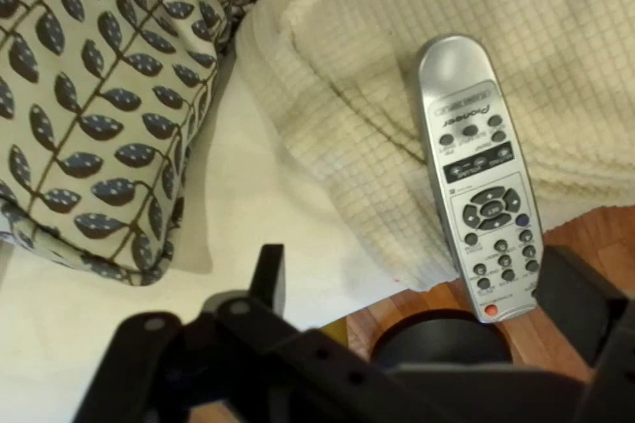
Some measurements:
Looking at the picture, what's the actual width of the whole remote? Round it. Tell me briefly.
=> Looks like 5 centimetres.
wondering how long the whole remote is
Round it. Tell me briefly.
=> About 16 centimetres, I think.
